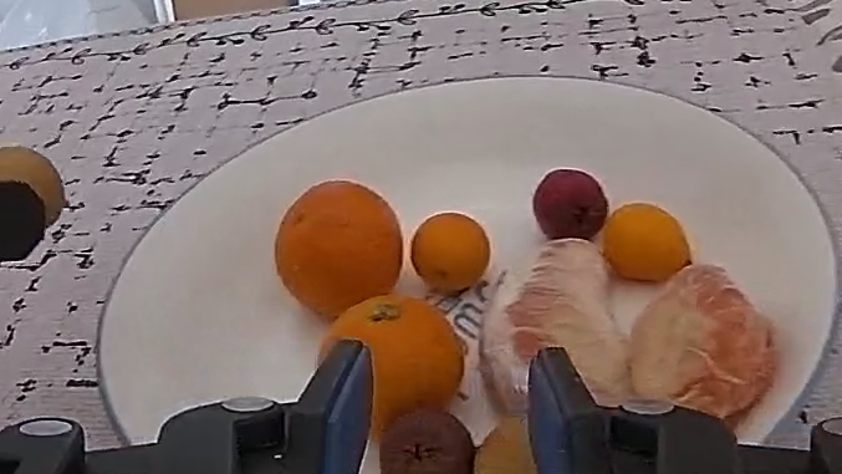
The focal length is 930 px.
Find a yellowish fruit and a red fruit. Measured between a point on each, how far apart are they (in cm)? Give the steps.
Yellowish fruit: pixel (643, 244), depth ≈ 27.4 cm
Red fruit: pixel (567, 199), depth ≈ 29.6 cm
Offset across the image ≈ 2.4 cm
Depth offset = 29.6 - 27.4 = 2.2 cm
Distance = sqrt(offset across the image^2 + depth offset^2) = sqrt(2.4^2 + 2.2^2) = 3.3 cm
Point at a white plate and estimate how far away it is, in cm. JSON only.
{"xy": [202, 322], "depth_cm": 27.3}
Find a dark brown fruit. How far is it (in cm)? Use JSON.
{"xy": [422, 452], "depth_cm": 21.4}
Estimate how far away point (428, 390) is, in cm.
23.0
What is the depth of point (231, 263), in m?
0.29
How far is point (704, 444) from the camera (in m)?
0.09
